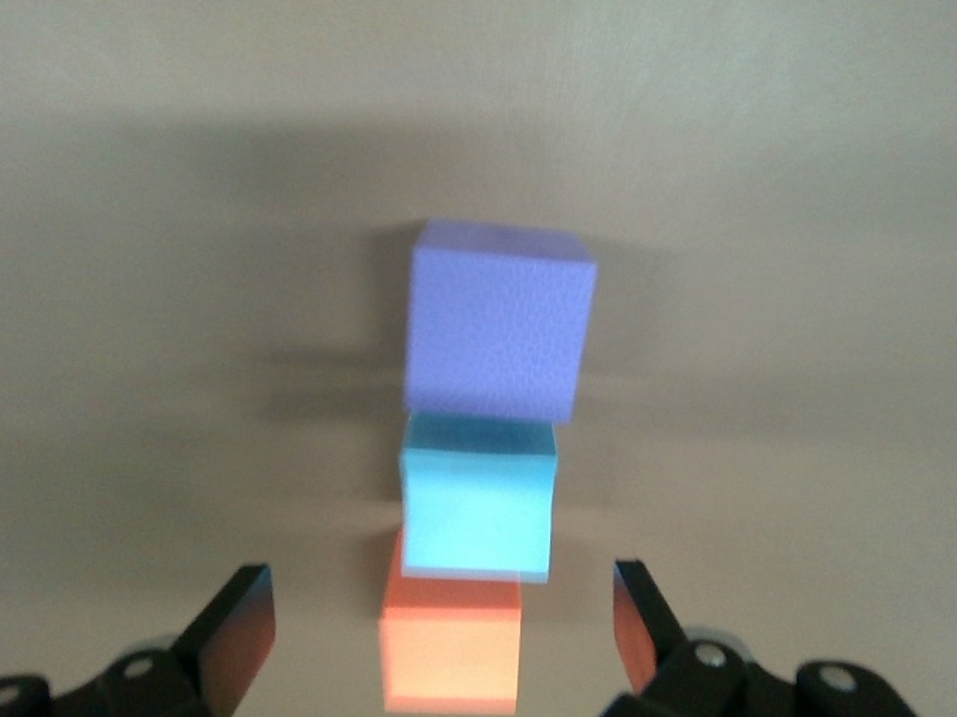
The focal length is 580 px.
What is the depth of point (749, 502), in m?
0.30
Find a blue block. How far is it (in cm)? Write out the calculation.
Location: (500, 295)
Edge pixels: (409, 313), (585, 329)
Span in the image = √((585 - 409)² + (329 - 313)²) = 177 px
True span ≈ 6.1 cm
Distance from the camera = focal length × true span / span in the image = 580 × 6.1 / 177 = 20.0 cm
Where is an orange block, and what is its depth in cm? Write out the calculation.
Location: (450, 634)
Edge pixels: (380, 621), (519, 628)
Span in the image = √((519 - 380)² + (628 - 621)²) = 139 px
True span ≈ 6.3 cm
Distance from the camera = focal length × true span / span in the image = 580 × 6.3 / 139 = 26.3 cm
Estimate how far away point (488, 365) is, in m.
0.21
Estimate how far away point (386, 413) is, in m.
0.28
